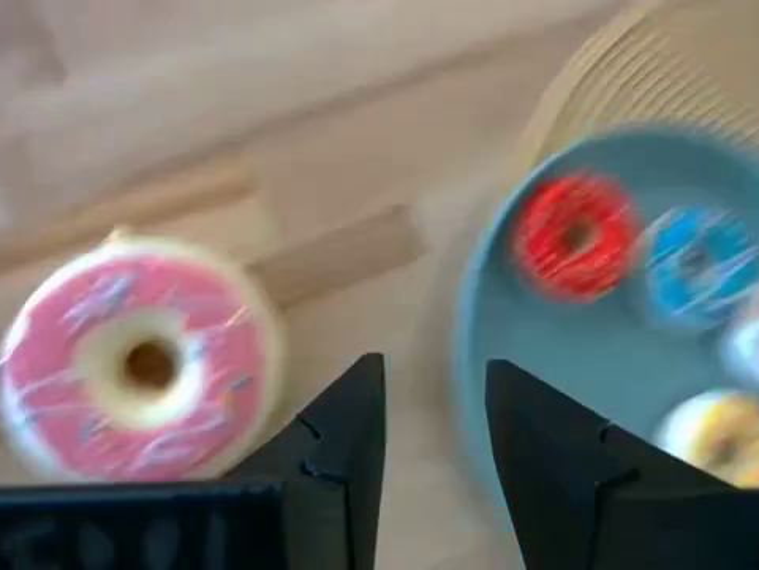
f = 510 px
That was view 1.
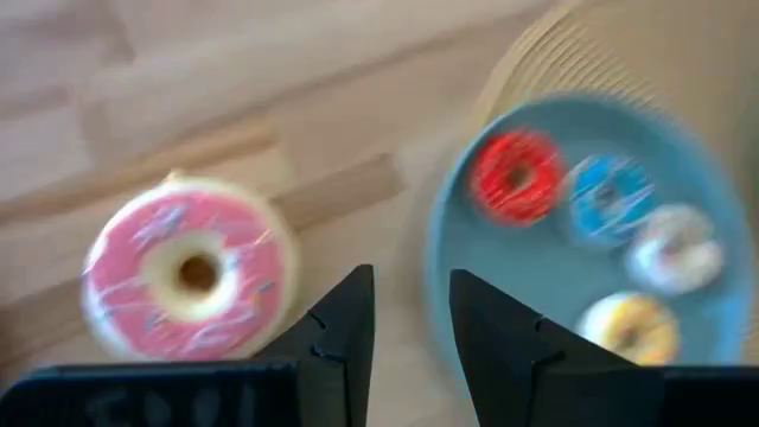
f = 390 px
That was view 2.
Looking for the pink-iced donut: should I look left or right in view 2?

left

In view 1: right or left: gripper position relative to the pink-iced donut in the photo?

right

